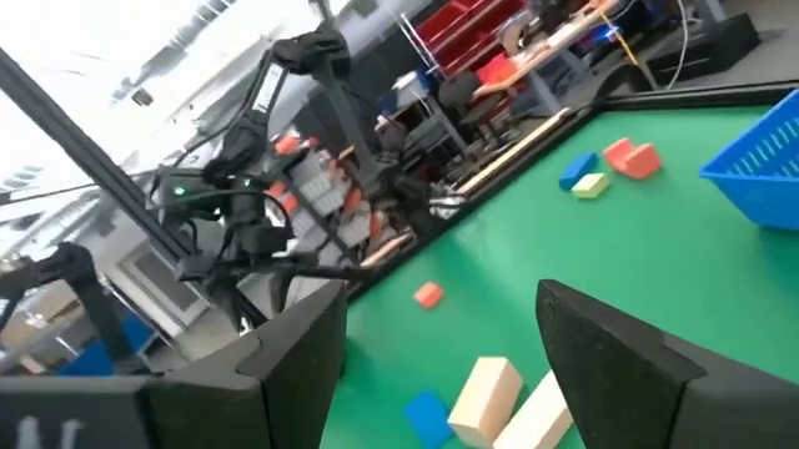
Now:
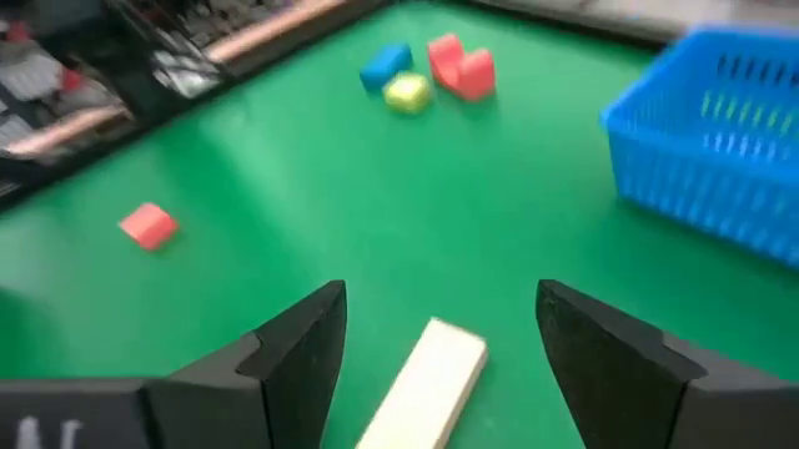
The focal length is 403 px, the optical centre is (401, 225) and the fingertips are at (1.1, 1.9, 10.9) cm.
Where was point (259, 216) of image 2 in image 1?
[490, 282]
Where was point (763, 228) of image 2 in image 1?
out of view
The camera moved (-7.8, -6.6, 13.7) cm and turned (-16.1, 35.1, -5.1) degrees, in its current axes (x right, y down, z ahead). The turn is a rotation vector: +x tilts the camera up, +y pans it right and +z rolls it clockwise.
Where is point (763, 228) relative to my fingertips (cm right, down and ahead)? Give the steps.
In image 1: out of view, so can't triangulate
Depth: about 18.0 cm
Right of the camera: about 16.4 cm
Down from the camera: about 0.1 cm
From the fingertips = (right, down, depth) - fingertips = (16.4, 0.1, 18.0) - (1.1, 1.9, 10.9) = (15.3, -1.8, 7.1) cm
Is that point where the fingertips would close? no
